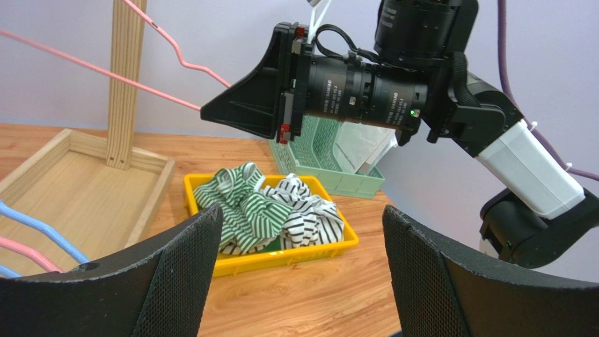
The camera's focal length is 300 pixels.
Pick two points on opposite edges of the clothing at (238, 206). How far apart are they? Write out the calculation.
Physical size: about 19.0 cm
Edges: (215, 175), (267, 244)
Apparent size = sqrt((267 - 215)^2 + (244 - 175)^2) = 86 px
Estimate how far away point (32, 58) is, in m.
0.631
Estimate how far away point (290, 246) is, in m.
0.663
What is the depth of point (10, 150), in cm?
61.9
